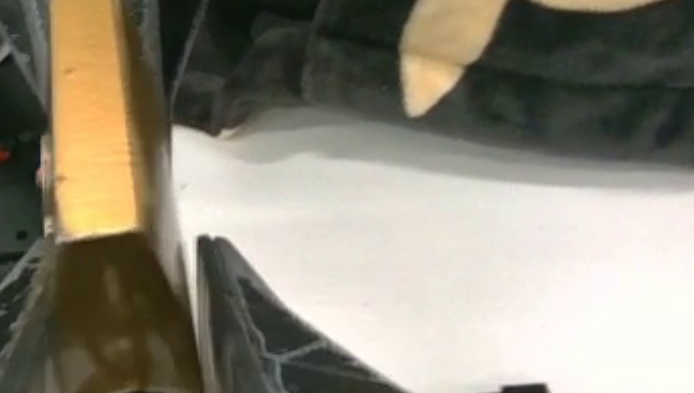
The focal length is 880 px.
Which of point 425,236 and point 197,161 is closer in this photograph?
point 425,236

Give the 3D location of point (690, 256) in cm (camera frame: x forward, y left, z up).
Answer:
(41.9, -14.3, -2.5)

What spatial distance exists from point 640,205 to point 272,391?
378 mm

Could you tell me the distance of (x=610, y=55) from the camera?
15.66 inches

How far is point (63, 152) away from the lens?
0.090 meters

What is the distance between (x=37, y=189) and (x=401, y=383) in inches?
8.11

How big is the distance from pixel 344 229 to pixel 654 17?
15.8 cm

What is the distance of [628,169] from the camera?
17.71 inches

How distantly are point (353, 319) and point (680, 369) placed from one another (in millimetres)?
128

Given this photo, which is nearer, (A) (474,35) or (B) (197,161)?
(A) (474,35)

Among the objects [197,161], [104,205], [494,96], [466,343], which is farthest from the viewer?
[197,161]

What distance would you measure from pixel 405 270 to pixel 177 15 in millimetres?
241

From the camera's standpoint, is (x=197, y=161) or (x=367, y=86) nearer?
(x=367, y=86)

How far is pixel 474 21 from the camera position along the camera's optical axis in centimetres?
40.1

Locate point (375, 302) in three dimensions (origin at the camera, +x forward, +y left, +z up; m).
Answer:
(0.405, -0.010, -0.047)

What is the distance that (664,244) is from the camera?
423 millimetres

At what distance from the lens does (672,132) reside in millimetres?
426

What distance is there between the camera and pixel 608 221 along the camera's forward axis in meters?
0.431

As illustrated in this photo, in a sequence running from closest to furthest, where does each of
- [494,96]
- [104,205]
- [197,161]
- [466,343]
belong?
[104,205]
[466,343]
[494,96]
[197,161]

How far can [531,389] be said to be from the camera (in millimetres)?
352

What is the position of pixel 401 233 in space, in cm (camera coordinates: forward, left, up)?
(42.8, -2.3, -1.7)

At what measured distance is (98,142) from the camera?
0.299 feet

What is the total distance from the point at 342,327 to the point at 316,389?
313mm
